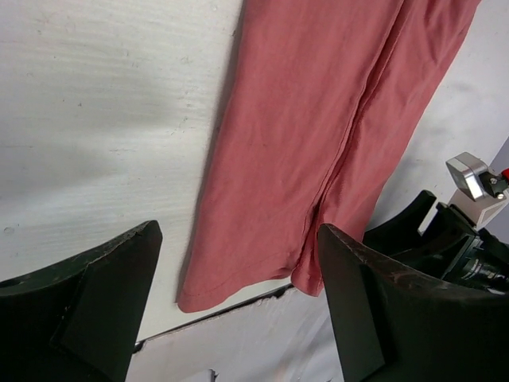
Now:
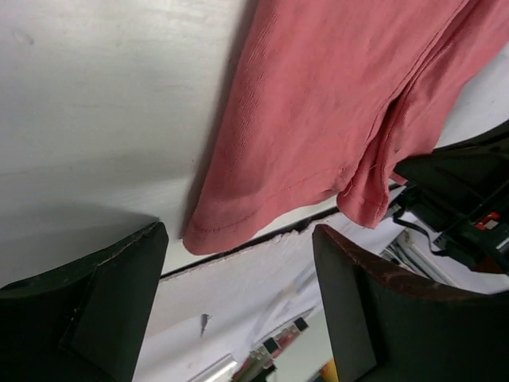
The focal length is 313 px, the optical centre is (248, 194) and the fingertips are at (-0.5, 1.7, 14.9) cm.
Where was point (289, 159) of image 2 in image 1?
[243, 249]
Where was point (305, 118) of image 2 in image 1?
[249, 226]
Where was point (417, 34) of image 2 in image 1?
[313, 173]
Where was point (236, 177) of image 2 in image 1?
[204, 262]
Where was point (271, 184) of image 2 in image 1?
[233, 265]
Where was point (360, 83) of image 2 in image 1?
[282, 203]
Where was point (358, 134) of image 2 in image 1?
[295, 229]
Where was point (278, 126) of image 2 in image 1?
[231, 231]
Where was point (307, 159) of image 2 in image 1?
[259, 248]
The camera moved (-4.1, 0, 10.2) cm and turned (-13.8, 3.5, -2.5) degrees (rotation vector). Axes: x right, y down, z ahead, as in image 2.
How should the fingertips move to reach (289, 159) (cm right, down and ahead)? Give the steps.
In image 1: (243, 249)
Lens distortion: small
Without the rotation = (243, 249) rotated by (13.8, -3.5, 2.5) degrees = (223, 172)
Parallax in x = 223 − 289 = -66 px
Pixels from centre = 223 − 248 = -25 px
Depth = (focal length × move right − pixels from centre × move ahead) ÷ parallax = (313 × (-4.1) − (-25) × 10.2) ÷ (-66) = (-1283.3 − (-255)) ÷ (-66) = -1028.3 ÷ (-66) = 15.6 cm
Right of the camera = (x − centre x) × depth ÷ focal length = (289 − 248) × 15.6 ÷ 313 = 2.0 cm
Down from the camera = (y − centre y) × depth ÷ focal length = (159 − 194) × 15.6 ÷ 313 = -1.7 cm
Offset = (right, down, depth) − fingertips = (2.0, -1.7, 15.6) − (-0.5, 1.7, 14.9) = (2.5, -3.4, 0.7) cm
Would closing now pinch that exact spot? no
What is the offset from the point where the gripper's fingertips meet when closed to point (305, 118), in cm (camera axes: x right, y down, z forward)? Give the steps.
In image 1: (249, 226)
Lens distortion: small
Without the rotation = (249, 226) rotated by (13.8, -3.5, 2.5) degrees = (230, 150)
Parallax in x = 230 − 305 = -75 px
Pixels from centre = 230 − 248 = -18 px
Depth = (focal length × move right − pixels from centre × move ahead) ÷ parallax = (313 × (-4.1) − (-18) × 10.2) ÷ (-75) = (-1283.3 − (-183.6)) ÷ (-75) = -1099.7 ÷ (-75) = 14.7 cm
Right of the camera = (x − centre x) × depth ÷ focal length = (305 − 248) × 14.7 ÷ 313 = 2.7 cm
Down from the camera = (y − centre y) × depth ÷ focal length = (118 − 194) × 14.7 ÷ 313 = -3.6 cm
Offset = (right, down, depth) − fingertips = (2.7, -3.6, 14.7) − (-0.5, 1.7, 14.9) = (3.2, -5.3, -0.2) cm
Would closing now pinch that exact spot? no
